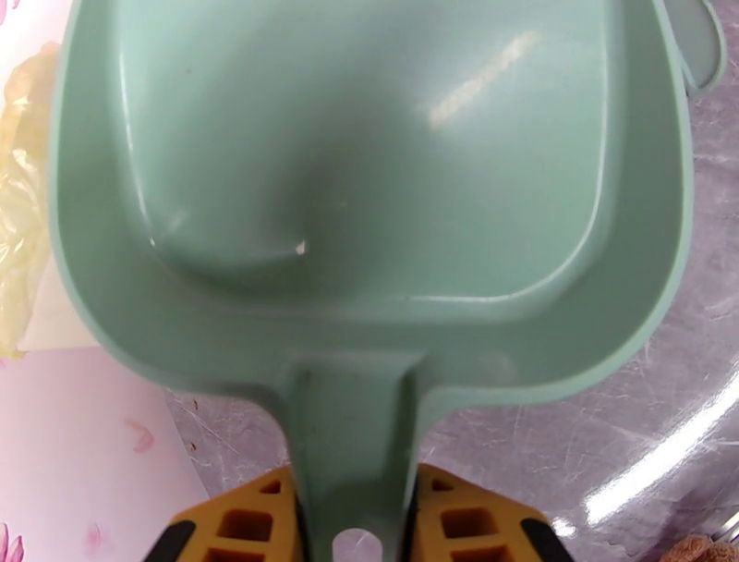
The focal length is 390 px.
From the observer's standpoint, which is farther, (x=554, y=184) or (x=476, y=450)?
(x=476, y=450)

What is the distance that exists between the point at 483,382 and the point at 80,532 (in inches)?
20.66

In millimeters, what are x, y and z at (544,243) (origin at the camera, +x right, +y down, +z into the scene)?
(43, -11, 83)

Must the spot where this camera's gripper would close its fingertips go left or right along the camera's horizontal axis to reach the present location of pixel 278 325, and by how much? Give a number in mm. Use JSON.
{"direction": "left", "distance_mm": 21}

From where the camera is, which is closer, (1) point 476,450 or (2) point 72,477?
(1) point 476,450

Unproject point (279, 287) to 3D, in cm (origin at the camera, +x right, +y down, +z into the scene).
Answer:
(-2.0, -0.1, 9.4)

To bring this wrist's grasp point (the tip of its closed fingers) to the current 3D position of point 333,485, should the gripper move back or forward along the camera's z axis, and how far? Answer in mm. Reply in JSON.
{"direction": "back", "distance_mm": 20}

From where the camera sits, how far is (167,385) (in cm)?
6.9

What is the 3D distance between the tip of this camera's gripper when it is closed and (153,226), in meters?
0.087

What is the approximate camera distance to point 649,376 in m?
0.194

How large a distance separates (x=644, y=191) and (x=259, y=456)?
15.87 inches

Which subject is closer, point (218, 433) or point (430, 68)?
point (430, 68)

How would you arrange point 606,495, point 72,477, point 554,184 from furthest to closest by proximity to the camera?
point 72,477
point 606,495
point 554,184

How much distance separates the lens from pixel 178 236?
0.092m

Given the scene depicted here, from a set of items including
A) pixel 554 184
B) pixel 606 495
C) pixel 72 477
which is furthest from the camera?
pixel 72 477

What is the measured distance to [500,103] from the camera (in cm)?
7.6

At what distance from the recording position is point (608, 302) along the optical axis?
0.069 m

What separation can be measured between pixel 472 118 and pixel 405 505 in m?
0.083

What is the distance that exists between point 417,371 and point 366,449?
0.018 metres

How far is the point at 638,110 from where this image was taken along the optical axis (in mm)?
61

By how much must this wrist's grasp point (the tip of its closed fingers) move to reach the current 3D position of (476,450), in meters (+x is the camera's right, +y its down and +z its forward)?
(0.082, 0.069, 0.166)

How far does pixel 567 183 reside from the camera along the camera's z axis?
78mm

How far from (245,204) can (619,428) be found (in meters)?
0.258

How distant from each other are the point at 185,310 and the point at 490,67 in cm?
9.2

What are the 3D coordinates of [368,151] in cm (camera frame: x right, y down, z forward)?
(0.2, -3.1, 8.3)

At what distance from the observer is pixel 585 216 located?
7.9 centimetres

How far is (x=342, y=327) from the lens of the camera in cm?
8.8
